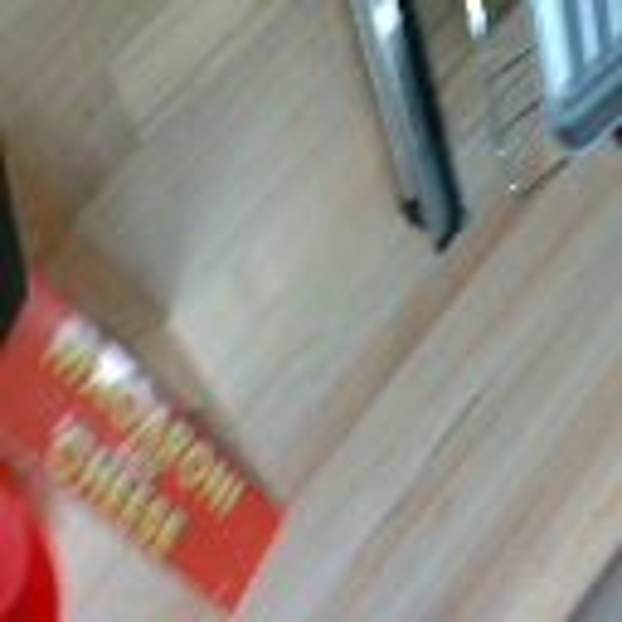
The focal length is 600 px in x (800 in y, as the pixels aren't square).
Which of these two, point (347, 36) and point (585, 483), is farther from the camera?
point (585, 483)

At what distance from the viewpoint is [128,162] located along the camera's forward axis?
32.2cm

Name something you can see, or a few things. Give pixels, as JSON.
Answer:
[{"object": "orange macaroni box", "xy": [133, 464]}]

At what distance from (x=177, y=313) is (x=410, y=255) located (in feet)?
0.553

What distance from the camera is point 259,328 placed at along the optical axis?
1.259 ft

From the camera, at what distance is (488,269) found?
18.40 inches

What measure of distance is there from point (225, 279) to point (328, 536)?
7.15 inches

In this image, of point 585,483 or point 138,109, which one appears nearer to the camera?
point 138,109

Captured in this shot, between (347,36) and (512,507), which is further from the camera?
(512,507)

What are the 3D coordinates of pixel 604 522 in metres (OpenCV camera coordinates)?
(0.305, 0.166, 0.630)

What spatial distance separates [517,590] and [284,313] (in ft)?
1.165

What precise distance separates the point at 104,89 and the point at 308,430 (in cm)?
21.4

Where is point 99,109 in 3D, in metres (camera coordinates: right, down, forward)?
(-0.109, -0.077, 0.309)

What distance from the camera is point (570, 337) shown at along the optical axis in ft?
1.759

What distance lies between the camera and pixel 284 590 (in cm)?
44.8

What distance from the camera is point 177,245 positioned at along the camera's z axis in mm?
346

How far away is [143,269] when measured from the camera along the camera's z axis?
339mm

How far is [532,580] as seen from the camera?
593 mm
